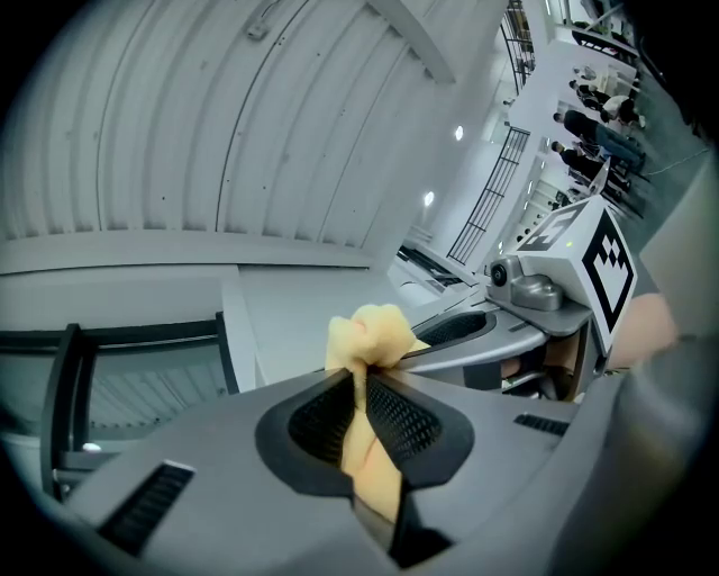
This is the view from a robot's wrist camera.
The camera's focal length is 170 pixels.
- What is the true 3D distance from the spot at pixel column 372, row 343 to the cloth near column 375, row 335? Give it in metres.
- Best guess: 0.005 m.
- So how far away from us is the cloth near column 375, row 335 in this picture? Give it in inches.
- Roughly 3.8 in from the viewpoint.
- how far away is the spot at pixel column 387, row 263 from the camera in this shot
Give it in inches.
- Estimated at 63.9 in.
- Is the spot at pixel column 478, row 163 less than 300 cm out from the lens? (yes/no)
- no
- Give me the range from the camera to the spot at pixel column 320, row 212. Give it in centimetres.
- That's 117.6 cm.
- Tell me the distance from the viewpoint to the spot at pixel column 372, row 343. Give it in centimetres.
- 9.5 cm.
